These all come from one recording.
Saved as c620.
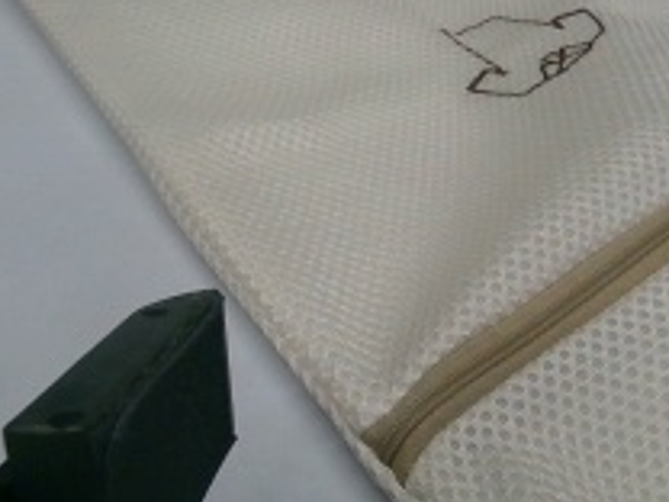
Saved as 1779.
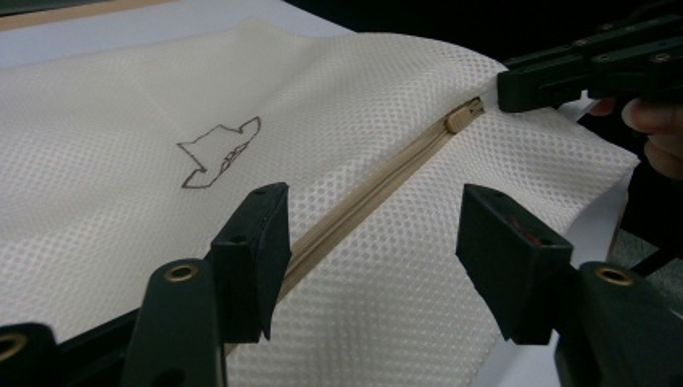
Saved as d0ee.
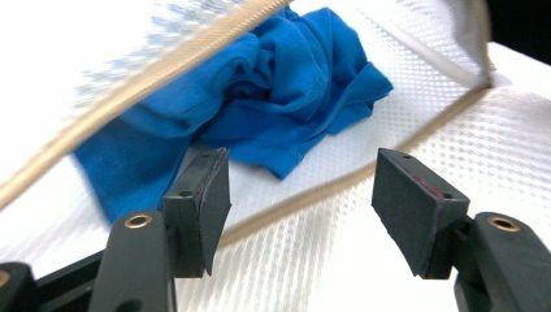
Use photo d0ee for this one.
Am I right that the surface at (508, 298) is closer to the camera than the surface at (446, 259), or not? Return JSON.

{"result": true}

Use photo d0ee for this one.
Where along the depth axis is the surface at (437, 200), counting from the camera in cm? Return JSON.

{"result_cm": 7.3}

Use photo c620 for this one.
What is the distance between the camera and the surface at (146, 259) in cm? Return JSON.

{"result_cm": 20.8}

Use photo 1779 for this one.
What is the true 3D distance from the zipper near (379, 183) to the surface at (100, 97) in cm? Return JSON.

{"result_cm": 23.9}

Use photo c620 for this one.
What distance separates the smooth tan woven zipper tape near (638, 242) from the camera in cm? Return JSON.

{"result_cm": 19.5}

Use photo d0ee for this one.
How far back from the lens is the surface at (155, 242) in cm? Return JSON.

{"result_cm": 5.6}

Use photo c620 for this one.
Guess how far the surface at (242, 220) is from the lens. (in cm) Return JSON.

{"result_cm": 21.1}

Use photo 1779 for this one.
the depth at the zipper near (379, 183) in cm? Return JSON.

{"result_cm": 16.4}

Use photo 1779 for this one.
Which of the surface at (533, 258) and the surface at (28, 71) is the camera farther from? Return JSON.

{"result": "surface at (28, 71)"}

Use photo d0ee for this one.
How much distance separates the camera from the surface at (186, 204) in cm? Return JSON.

{"result_cm": 6.6}

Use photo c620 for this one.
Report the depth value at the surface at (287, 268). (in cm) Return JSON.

{"result_cm": 19.7}

